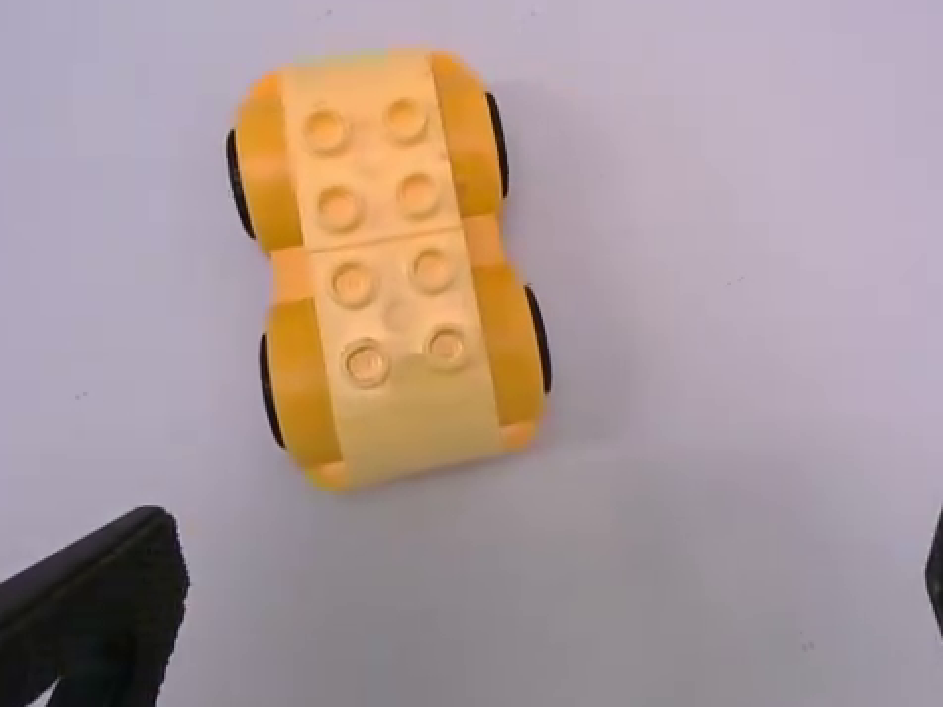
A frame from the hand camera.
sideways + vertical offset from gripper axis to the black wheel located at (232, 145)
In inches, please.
Left by 2.7 inches, up by 0.9 inches.
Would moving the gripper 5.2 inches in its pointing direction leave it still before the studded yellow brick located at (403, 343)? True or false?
False.
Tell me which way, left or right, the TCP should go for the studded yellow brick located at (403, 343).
Left.
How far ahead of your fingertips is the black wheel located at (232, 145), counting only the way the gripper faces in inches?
3.6 inches.
